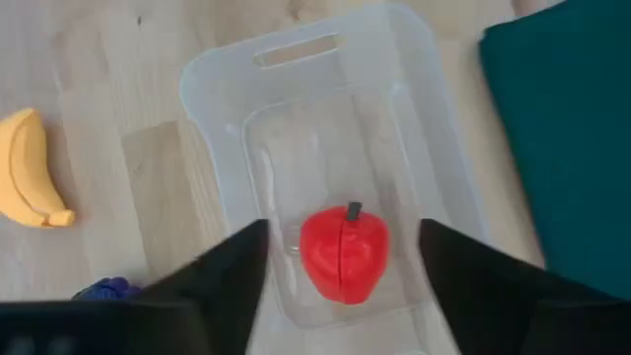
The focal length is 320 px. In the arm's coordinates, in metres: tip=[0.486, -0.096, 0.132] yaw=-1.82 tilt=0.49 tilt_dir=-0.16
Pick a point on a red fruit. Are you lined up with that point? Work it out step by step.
Red fruit: pixel (342, 232)
Spot straight below the gripper: (342, 231)
Gap right in the picture ≈ -0.001 m
Gap up in the picture ≈ 0.000 m
Picture right, in the arm's axes = (cos(yaw), sin(yaw)) = (cos(-1.82), sin(-1.82)) = (-0.247, -0.969)
Picture up, in the arm's axes = (-sin(yaw), cos(yaw)) = (0.969, -0.247)
Move = gap right * picture right + gap up * picture up = -0.001 * (-0.247, -0.969) + 0.000 * (0.969, -0.247) = (0.000, 0.001) m
Goal = tip + move = (0.486, -0.096) + (0.000, 0.001) = (0.486, -0.095) m
Distance to move = sqrt(0.000^2 + 0.001^2) = 0.001 m
Lined up (within 0.02 m)? 0.001 < 0.02, so yes
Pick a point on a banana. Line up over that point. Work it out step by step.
Banana: pixel (32, 203)
Spot straight below the gripper: (342, 231)
Gap right in the picture ≈ -0.225 m
Gap up in the picture ≈ 0.020 m
Picture right, in the arm's axes = (cos(yaw), sin(yaw)) = (cos(-1.82), sin(-1.82)) = (-0.247, -0.969)
Picture up, in the arm's axes = (-sin(yaw), cos(yaw)) = (0.969, -0.247)
Move = gap right * picture right + gap up * picture up = -0.225 * (-0.247, -0.969) + 0.020 * (0.969, -0.247) = (0.075, 0.213) m
Goal = tip + move = (0.486, -0.096) + (0.075, 0.213) = (0.561, 0.117) m
Distance to move = sqrt(0.075^2 + 0.213^2) = 0.226 m
Lined up before the move (within 0.02 m)? 0.226 >= 0.02, so no
